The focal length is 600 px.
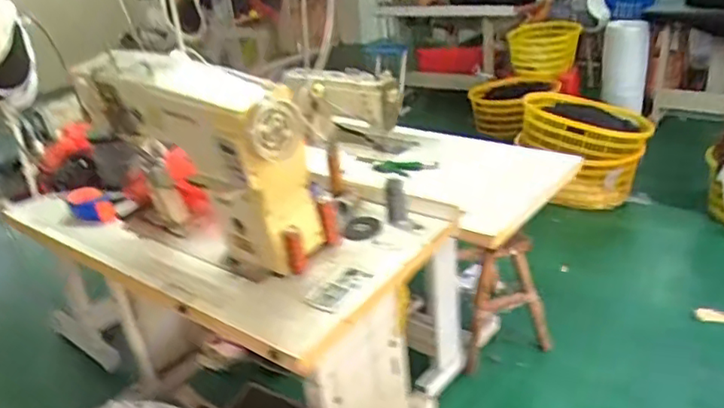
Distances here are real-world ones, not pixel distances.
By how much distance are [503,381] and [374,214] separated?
71.7 centimetres

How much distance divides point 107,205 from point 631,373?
1515 millimetres

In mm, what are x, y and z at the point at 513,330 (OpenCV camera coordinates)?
(469, 390, 1840)

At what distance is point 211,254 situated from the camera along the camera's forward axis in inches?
53.58

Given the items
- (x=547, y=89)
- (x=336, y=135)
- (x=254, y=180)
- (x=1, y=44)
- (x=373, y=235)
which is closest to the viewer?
(x=254, y=180)

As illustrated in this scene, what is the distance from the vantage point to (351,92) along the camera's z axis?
5.979ft

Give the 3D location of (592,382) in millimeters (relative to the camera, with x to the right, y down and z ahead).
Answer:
(663, 511, 1710)

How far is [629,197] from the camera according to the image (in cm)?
232.1

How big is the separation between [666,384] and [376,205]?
3.218ft

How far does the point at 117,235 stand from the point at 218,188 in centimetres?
46.1

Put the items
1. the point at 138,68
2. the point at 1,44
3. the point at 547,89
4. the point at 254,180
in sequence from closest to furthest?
the point at 254,180, the point at 138,68, the point at 1,44, the point at 547,89

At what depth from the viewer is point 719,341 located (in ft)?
5.74

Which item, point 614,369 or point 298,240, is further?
point 614,369

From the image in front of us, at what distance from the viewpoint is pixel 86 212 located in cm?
156.2

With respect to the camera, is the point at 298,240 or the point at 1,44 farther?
the point at 1,44

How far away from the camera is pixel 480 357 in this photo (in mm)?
1820

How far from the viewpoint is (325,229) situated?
4.253 ft

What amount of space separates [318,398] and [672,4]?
2109 millimetres

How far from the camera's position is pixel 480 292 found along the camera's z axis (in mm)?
1861

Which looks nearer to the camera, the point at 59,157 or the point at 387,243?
the point at 387,243

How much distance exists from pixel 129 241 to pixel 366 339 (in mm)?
620

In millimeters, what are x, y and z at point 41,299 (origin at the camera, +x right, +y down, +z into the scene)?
(-1266, 379, 2353)

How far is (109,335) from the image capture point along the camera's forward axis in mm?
2081
